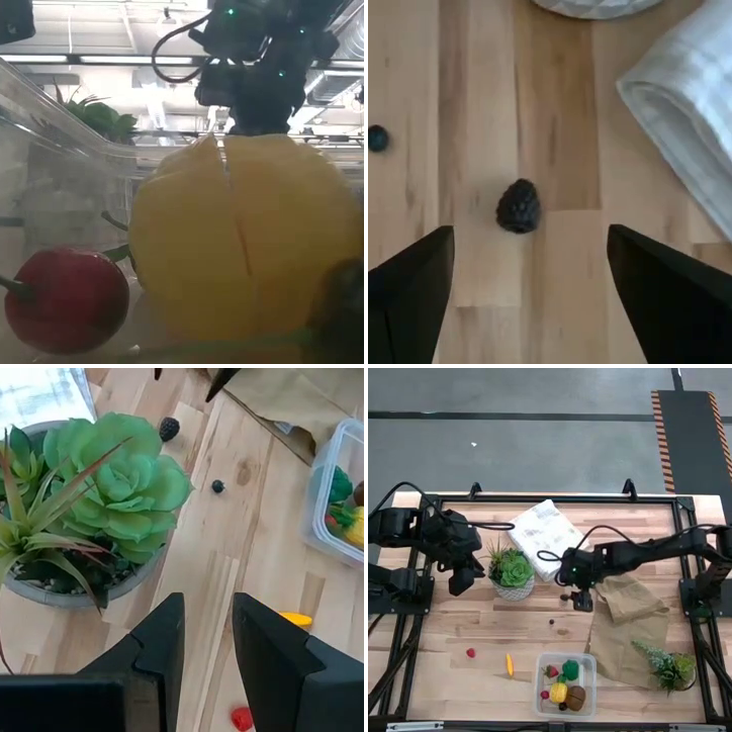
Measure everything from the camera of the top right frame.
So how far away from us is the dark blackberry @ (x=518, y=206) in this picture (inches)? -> 6.3 in
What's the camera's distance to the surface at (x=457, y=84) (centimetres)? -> 18.2 cm
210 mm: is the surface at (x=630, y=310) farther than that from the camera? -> no
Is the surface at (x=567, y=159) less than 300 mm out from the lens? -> yes
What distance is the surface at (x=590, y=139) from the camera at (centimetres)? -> 18.3 cm
